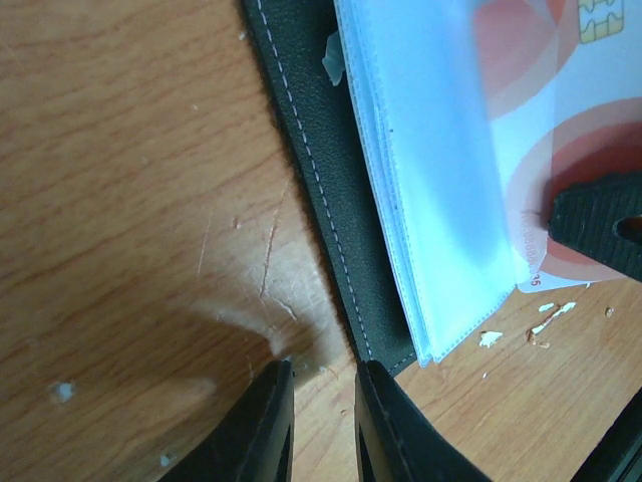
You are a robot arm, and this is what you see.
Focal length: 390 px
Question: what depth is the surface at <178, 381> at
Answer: In camera coordinates, the surface at <178, 381> has a depth of 8.4 cm.

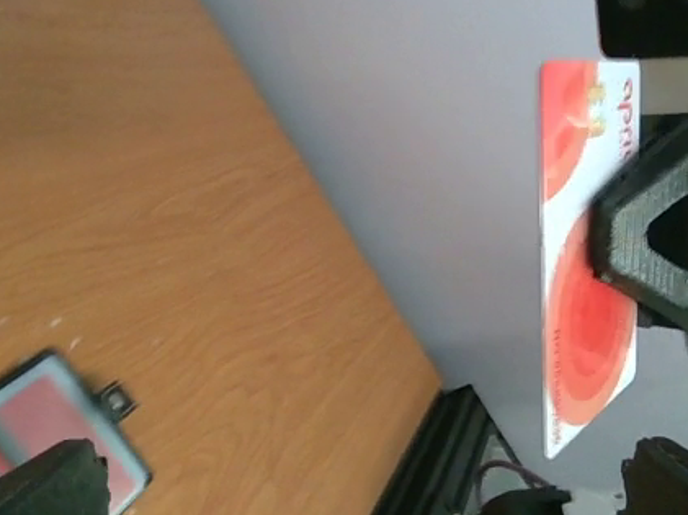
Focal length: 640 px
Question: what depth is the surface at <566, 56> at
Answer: In camera coordinates, the surface at <566, 56> has a depth of 69.9 cm.

